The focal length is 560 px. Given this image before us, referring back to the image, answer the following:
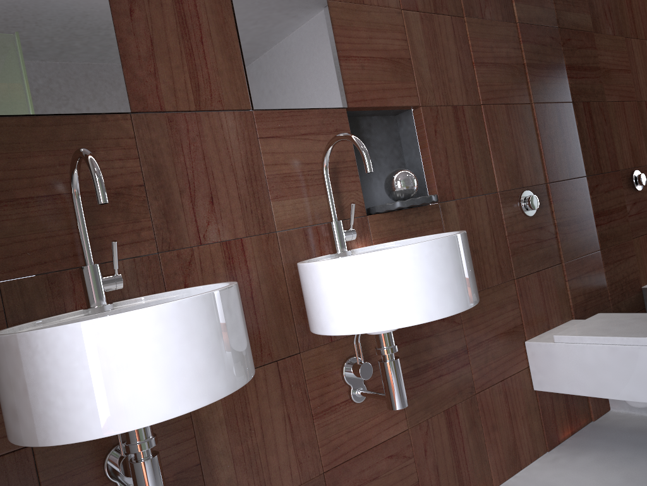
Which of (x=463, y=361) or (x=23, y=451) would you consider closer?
(x=23, y=451)

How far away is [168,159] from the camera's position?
1.29 metres

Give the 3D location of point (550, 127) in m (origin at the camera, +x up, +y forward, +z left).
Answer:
(0.46, 2.24, -0.91)

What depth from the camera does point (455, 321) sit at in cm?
181

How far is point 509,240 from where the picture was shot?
201cm

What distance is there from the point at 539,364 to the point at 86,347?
1.63 m

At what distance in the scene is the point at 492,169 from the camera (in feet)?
6.57

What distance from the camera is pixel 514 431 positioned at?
1.92 meters

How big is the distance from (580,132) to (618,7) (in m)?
0.49

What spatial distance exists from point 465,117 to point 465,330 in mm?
730

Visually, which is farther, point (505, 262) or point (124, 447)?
point (505, 262)

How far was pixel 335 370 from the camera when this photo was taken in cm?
151

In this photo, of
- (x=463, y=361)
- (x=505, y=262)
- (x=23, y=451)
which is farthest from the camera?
(x=505, y=262)

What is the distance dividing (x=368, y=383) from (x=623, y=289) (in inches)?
53.6

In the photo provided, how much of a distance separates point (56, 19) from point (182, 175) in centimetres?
41

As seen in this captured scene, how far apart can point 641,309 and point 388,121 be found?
133 cm

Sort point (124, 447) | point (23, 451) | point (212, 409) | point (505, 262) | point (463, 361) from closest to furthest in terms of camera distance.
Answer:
point (23, 451), point (124, 447), point (212, 409), point (463, 361), point (505, 262)

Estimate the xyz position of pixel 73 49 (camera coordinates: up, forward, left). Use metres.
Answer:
(0.41, 1.19, 0.53)

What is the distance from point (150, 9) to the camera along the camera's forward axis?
4.27 ft

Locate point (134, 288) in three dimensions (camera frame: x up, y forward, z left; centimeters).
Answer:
(-10, 121, 41)

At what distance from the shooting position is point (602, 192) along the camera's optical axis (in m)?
2.32

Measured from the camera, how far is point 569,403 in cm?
213
